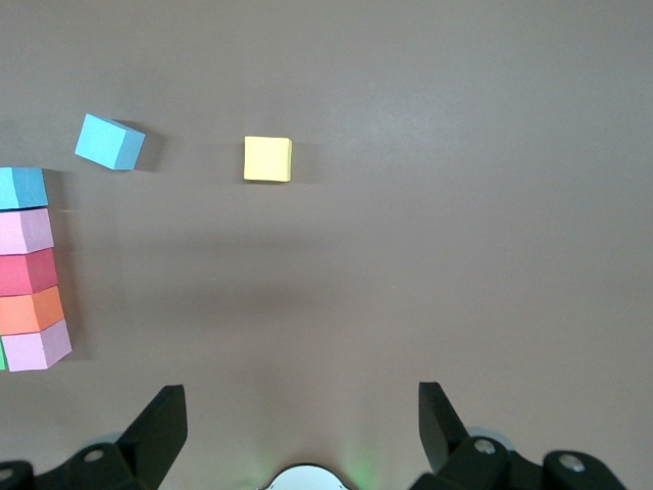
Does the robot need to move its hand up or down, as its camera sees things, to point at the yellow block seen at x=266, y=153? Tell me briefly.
I'd say up.
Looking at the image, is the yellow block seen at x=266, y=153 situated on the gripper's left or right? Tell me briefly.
The yellow block seen at x=266, y=153? left.
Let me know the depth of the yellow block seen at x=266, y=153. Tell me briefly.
55.8 cm or so.
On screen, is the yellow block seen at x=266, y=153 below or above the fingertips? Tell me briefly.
The yellow block seen at x=266, y=153 appears above the fingertips in the 2D image.
